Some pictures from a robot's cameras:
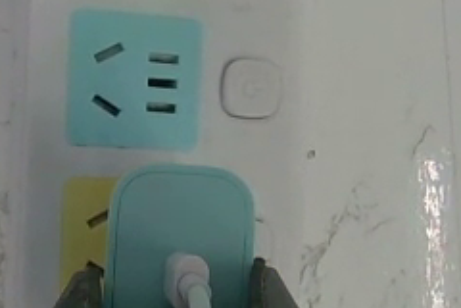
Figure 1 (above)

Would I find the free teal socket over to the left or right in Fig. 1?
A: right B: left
B: left
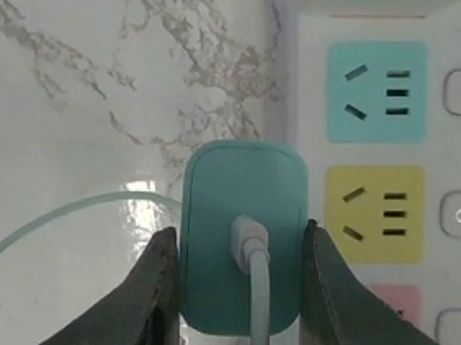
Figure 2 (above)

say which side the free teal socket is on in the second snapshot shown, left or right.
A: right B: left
A: right
